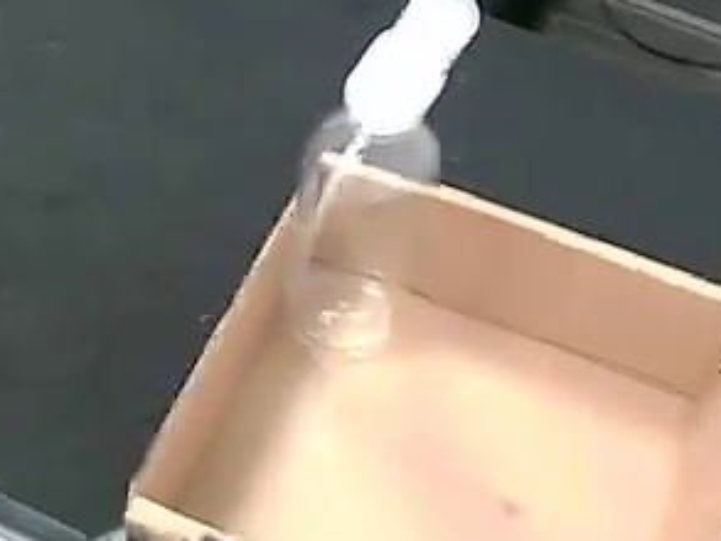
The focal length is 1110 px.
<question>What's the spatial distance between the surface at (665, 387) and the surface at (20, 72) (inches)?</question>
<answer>11 inches</answer>
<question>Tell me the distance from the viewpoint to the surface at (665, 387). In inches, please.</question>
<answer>16 inches</answer>
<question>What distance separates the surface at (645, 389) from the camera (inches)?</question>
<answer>16 inches</answer>
